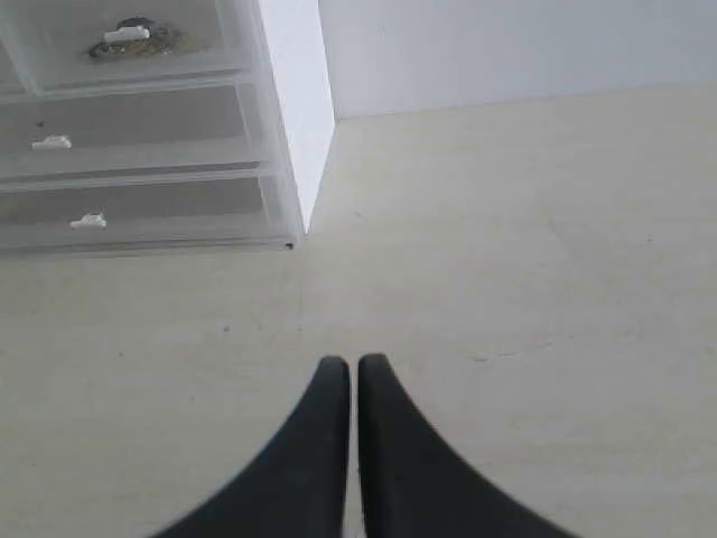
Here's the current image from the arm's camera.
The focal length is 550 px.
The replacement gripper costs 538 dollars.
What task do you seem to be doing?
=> Possibly opening or closing a drawer.
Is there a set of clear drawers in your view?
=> Yes, at the top left.
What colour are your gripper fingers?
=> Black.
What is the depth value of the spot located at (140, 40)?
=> 39.6 centimeters.
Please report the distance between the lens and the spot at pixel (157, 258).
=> 48.0 centimeters.
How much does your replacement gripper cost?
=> The replacement gripper costs 538 dollars.
